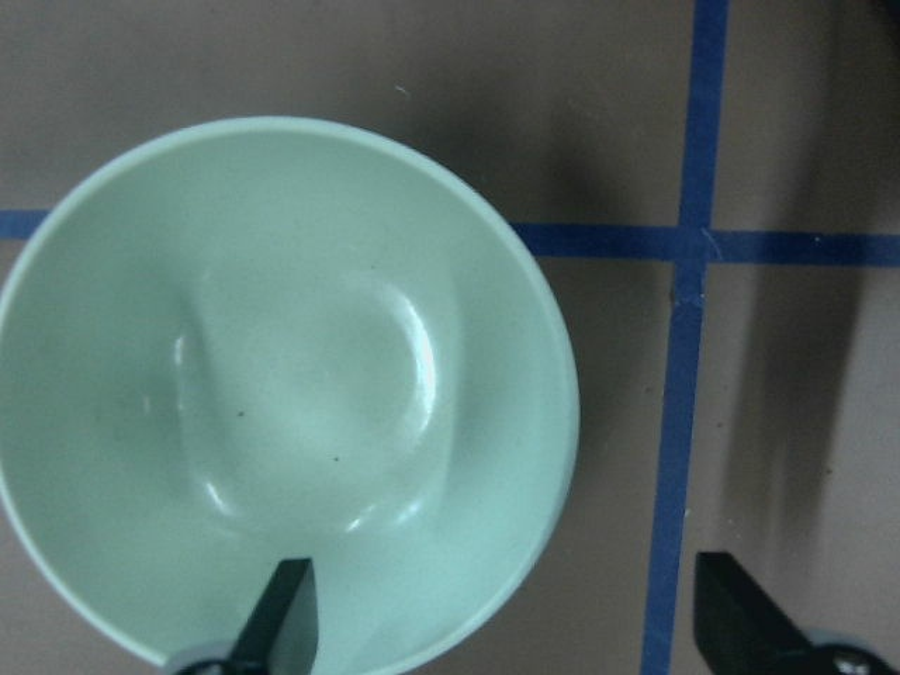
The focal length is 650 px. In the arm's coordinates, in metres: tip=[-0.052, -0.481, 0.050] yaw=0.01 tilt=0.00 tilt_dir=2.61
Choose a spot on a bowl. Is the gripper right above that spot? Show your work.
Bowl: at (283, 345)
Spot straight below the gripper: (502, 577)
Gap right in the image ~ -0.062 m
Gap up in the image ~ 0.054 m
Image right, in the arm's axes = (cos(yaw), sin(yaw)) = (cos(0.01), sin(0.01)) = (1.000, 0.010)
Image up, in the arm's axes = (-sin(yaw), cos(yaw)) = (-0.010, 1.000)
Move = gap right * image right + gap up * image up = -0.062 * (1.000, 0.010) + 0.054 * (-0.010, 1.000) = (-0.063, 0.053) m
Target = tip + move = (-0.052, -0.481) + (-0.063, 0.053) = (-0.115, -0.428) m
Length of the move = sqrt((-0.063)**2 + 0.053**2) = 0.082 m
Lined up (within 0.02 m)? 0.082 >= 0.02, so no
